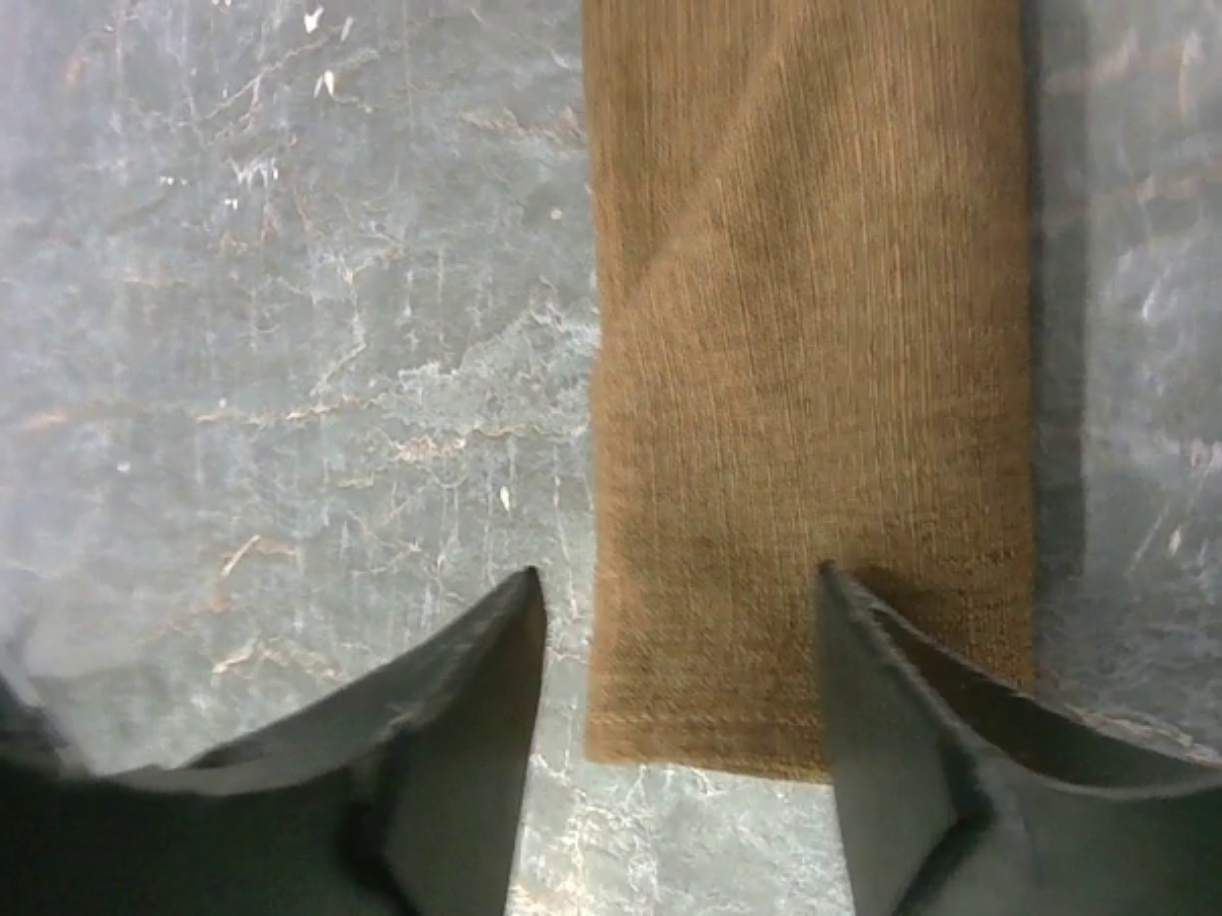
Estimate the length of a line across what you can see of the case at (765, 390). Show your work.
True size ≈ 8.2 cm
Endpoints: (592, 391), (1028, 389)
Size in the image = √((1028 − 592)² + (391 − 389)²) = 436 px
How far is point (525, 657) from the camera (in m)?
0.126
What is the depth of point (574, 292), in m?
0.216
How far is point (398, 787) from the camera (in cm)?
7.1
